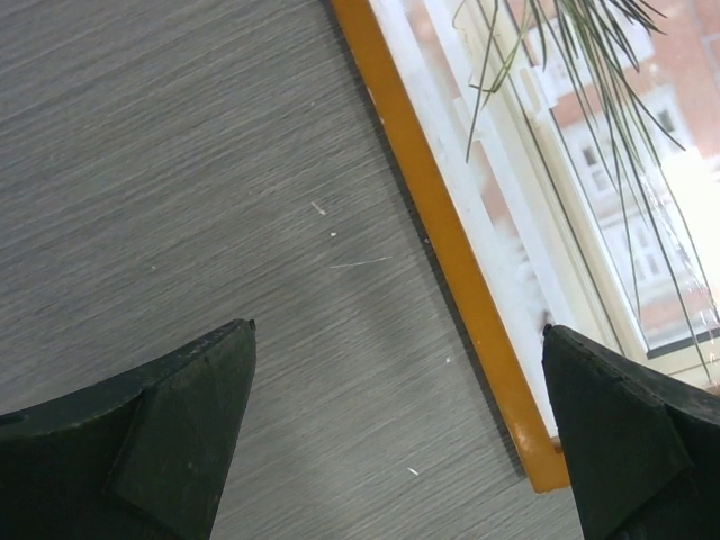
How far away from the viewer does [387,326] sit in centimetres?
29.1

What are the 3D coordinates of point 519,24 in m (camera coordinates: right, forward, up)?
(0.099, 0.294, 0.153)

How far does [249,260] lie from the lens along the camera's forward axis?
0.292 m

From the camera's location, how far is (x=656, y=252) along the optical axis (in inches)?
11.29

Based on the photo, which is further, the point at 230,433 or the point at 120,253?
the point at 120,253

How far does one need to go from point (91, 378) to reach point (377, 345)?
0.536ft

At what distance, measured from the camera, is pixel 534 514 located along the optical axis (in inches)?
11.27

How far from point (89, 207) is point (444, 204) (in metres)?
0.205

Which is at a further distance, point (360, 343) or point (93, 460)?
point (360, 343)

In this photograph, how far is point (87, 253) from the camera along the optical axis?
292 mm

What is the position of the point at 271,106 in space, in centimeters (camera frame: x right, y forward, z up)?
(-5.2, 29.5, 9.7)

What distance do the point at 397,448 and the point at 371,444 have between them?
1.6 centimetres

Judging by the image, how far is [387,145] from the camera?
295mm

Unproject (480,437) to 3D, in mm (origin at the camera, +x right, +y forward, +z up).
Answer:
(74, 288, -101)

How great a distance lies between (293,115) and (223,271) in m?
0.101

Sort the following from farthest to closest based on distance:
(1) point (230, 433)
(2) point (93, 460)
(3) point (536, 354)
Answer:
1. (3) point (536, 354)
2. (1) point (230, 433)
3. (2) point (93, 460)

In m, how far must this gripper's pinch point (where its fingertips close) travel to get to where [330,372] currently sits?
0.150

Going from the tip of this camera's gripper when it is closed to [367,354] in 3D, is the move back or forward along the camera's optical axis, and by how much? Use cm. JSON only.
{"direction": "forward", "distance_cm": 14.1}

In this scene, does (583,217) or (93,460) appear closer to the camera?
(93,460)

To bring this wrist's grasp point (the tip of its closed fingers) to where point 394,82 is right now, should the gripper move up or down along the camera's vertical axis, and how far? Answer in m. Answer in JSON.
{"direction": "up", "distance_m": 0.129}

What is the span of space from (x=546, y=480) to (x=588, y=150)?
204mm

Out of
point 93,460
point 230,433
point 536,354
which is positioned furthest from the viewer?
point 536,354

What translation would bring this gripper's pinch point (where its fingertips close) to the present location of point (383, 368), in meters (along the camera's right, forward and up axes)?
(0.003, 0.141, -0.040)

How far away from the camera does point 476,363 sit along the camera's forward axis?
29.0 centimetres

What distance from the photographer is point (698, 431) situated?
2.60 inches

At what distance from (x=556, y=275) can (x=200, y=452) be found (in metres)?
0.237

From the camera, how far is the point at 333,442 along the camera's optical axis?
288 millimetres
